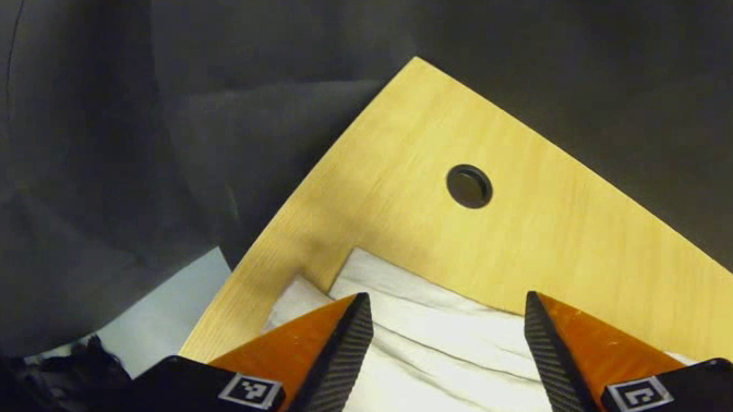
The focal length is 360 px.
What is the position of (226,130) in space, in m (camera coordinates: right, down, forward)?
(-0.208, -0.115, 0.470)

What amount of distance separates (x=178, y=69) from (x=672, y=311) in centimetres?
78.6

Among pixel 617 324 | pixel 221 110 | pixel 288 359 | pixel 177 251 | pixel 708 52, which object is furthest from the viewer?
pixel 177 251

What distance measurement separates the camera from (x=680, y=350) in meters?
0.329

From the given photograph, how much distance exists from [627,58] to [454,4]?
210 millimetres

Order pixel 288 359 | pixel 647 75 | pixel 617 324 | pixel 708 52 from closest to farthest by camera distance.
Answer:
pixel 288 359 → pixel 708 52 → pixel 647 75 → pixel 617 324

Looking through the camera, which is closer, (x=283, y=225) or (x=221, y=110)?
(x=283, y=225)

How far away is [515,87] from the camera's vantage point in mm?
392

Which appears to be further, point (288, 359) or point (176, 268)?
point (176, 268)

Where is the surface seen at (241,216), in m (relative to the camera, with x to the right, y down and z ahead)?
(-0.248, 0.029, 0.661)

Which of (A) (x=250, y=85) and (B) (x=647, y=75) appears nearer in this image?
(B) (x=647, y=75)

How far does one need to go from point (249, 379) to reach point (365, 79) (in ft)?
1.508

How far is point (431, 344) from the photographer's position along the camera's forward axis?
29.5 centimetres

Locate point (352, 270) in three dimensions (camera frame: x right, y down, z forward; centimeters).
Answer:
(-1.4, 6.7, 31.3)

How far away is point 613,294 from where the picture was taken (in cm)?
35.7

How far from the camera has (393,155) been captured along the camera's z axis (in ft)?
1.252

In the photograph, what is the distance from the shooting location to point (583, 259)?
37.1 cm

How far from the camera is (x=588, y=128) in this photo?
14.86 inches

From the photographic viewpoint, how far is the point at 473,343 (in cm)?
30.1

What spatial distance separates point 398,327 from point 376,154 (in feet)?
0.672

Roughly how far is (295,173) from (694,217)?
69.3 centimetres

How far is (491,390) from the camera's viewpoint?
0.280 meters

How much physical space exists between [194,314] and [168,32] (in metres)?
0.835
